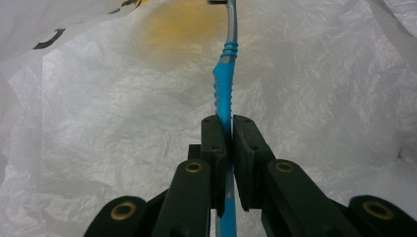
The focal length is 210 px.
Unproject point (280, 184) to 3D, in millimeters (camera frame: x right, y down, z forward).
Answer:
(21, 19, 62)

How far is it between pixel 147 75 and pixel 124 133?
2.26 inches

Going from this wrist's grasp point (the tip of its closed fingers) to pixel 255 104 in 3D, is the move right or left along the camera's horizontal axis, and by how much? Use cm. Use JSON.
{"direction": "right", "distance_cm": 3.0}

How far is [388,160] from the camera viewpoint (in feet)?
0.52

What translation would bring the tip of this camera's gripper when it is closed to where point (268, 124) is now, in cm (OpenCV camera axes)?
(3.8, -0.2, 5.8)

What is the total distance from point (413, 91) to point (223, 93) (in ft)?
0.61

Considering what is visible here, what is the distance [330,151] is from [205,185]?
0.14 meters

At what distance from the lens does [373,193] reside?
149mm

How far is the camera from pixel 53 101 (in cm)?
18.7

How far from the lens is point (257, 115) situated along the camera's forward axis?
17.5cm

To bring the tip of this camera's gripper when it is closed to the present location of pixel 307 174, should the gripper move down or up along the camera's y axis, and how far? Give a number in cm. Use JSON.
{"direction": "down", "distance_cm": 3.3}

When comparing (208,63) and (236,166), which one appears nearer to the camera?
(236,166)

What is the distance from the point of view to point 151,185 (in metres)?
0.16

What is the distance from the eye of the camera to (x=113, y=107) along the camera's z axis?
0.18m

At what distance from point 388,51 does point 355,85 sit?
0.05 metres

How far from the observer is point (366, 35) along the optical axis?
0.665 ft

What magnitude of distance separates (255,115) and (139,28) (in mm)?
148

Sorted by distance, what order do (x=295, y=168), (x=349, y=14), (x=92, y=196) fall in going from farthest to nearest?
(x=349, y=14), (x=92, y=196), (x=295, y=168)

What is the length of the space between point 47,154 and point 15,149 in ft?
0.10

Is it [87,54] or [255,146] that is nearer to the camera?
[255,146]

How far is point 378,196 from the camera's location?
0.485ft

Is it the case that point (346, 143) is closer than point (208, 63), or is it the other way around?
point (346, 143)

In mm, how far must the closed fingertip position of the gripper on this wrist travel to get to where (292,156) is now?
75

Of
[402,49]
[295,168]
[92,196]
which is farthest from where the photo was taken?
[402,49]

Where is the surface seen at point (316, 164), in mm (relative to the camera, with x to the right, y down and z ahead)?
(80, 34, 158)

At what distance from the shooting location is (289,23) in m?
0.21

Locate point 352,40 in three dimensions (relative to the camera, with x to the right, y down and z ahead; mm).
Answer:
(137, -75, 201)
